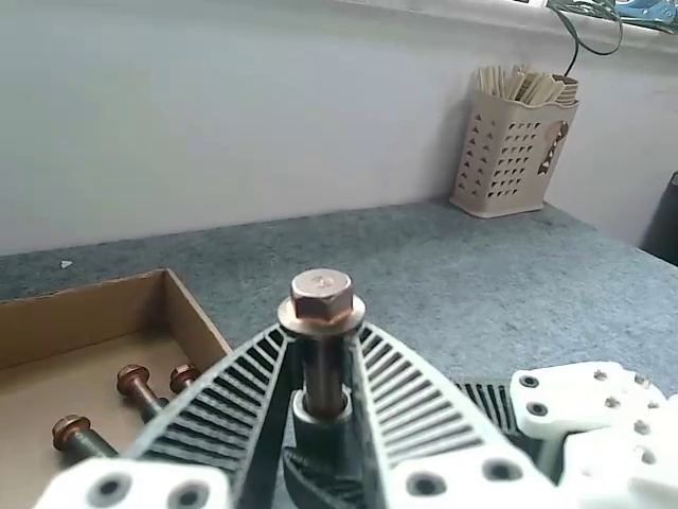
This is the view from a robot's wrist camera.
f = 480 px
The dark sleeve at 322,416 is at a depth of 12.6 cm.
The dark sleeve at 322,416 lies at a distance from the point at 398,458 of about 5.1 cm.
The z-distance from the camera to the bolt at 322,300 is 10.8 cm.
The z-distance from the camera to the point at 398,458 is 7.8 cm.
